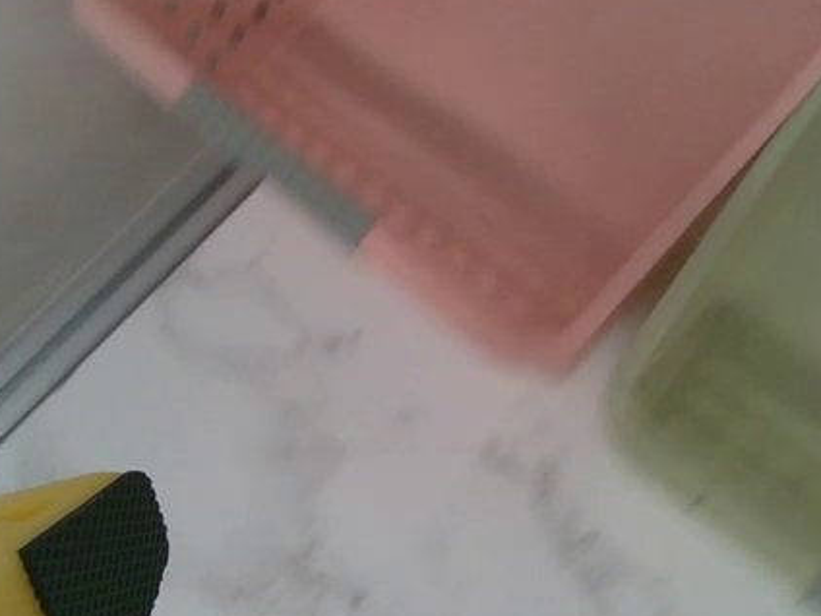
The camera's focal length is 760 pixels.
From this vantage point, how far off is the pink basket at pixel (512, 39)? 32.3cm.
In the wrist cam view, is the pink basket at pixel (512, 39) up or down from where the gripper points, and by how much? 0.7cm up.
